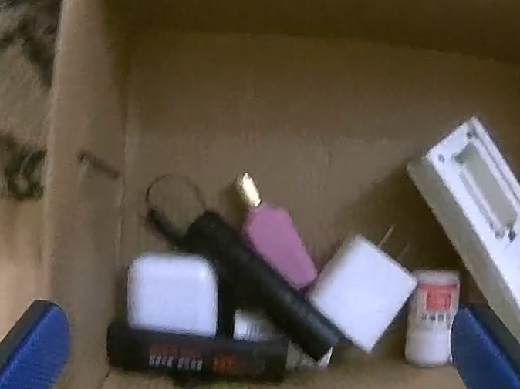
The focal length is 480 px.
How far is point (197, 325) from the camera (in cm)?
20.7
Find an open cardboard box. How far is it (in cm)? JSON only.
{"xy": [81, 122], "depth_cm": 15.8}
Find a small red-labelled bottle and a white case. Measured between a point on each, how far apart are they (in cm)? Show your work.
Small red-labelled bottle: pixel (430, 313), depth ≈ 21.7 cm
White case: pixel (173, 291), depth ≈ 20.9 cm
Difference across the image ≈ 12.4 cm
Depth difference = 21.7 - 20.9 = 0.8 cm
Straight-line distance = sqrt(difference across the image^2 + depth difference^2) = sqrt(12.4^2 + 0.8^2) = 12.4 cm
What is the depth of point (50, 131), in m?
0.131
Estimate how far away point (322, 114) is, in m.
0.247
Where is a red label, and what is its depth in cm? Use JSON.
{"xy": [195, 351], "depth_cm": 19.3}
